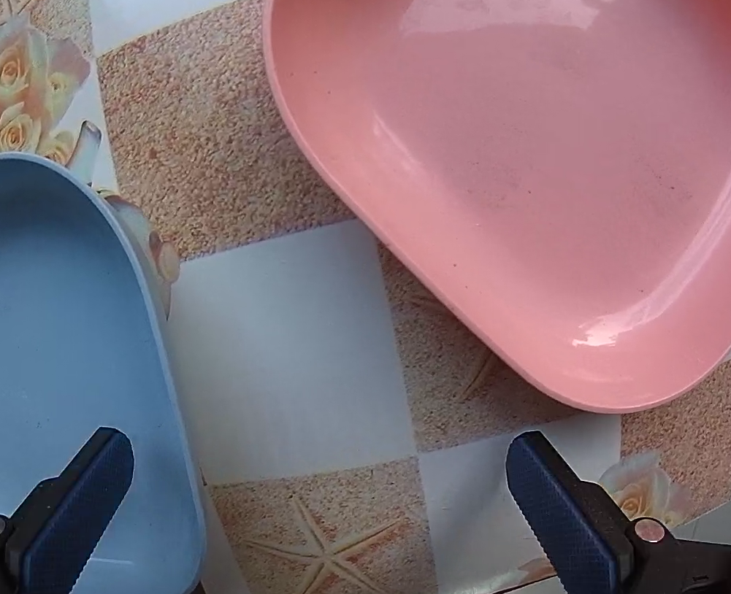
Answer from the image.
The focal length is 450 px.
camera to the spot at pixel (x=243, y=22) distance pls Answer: Looks like 9.9 centimetres.
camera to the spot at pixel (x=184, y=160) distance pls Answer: Looks like 10.6 centimetres.
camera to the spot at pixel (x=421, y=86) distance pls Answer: Looks like 9.7 centimetres.
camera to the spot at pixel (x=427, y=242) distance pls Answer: Looks like 9.7 centimetres.
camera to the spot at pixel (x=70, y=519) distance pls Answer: Looks like 6.4 centimetres.
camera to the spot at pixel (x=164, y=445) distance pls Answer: Looks like 11.1 centimetres.
